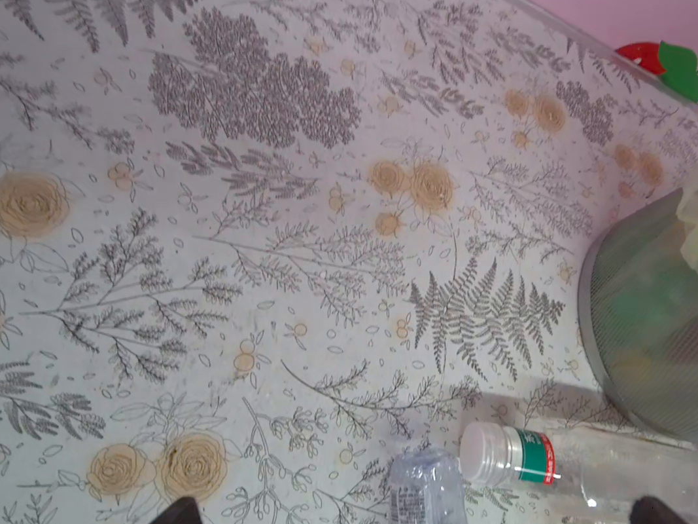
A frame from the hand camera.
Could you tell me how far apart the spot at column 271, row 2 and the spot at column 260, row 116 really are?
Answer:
10.0 cm
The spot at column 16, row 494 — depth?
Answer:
27.5 cm
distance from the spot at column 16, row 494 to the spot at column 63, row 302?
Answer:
9.9 cm
